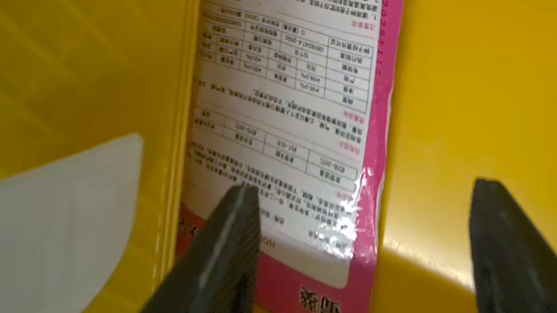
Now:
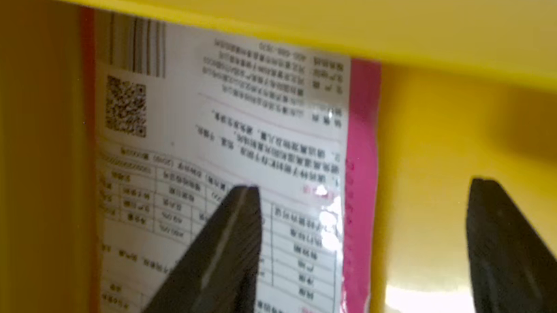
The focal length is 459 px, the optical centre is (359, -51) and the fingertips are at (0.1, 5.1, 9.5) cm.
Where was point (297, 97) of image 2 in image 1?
out of view
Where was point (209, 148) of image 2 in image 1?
[286, 4]
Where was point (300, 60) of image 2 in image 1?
out of view
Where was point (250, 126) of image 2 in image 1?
out of view
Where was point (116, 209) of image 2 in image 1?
[213, 54]
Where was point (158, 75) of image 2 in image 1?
out of view
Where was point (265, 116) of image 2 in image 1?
out of view
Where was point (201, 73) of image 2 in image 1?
out of view
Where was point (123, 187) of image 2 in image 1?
[220, 37]
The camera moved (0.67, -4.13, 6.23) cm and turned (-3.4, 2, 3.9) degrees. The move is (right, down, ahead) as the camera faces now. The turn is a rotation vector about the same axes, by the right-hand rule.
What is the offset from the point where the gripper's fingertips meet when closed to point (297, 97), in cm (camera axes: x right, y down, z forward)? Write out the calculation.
Match in image 1: out of view, so can't triangulate
Depth: about 11.7 cm
Right of the camera: about -1.6 cm
Down from the camera: about 3.5 cm
From the fingertips = (right, down, depth) - fingertips = (-1.6, 3.5, 11.7) - (0.1, 5.1, 9.5) = (-1.7, -1.6, 2.2) cm
Between the fingers? no
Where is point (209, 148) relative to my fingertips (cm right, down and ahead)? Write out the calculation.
Match in image 1: (286, 4)
Lens distortion: small
Without the rotation = (286, 4) rotated by (3.4, -2, -3.9) degrees = (273, -18)
Shift in y = -18 - 148 = -166 px
Pixels from centre = -18 - (-51) = 33 px
Depth = (focal length * move down - pixels from centre * move ahead) / shift = (459 * (-4.13) - 33 * 6.23) / (-166) = (-1895.67 - 205.59) / (-166) = -2101.26 / (-166) = 12.7 cm
Right of the camera: about -4.2 cm
Down from the camera: about 5.2 cm
From the fingertips = (right, down, depth) - fingertips = (-4.2, 5.2, 12.7) - (0.1, 5.1, 9.5) = (-4.3, 0.1, 3.2) cm
Between the fingers? no
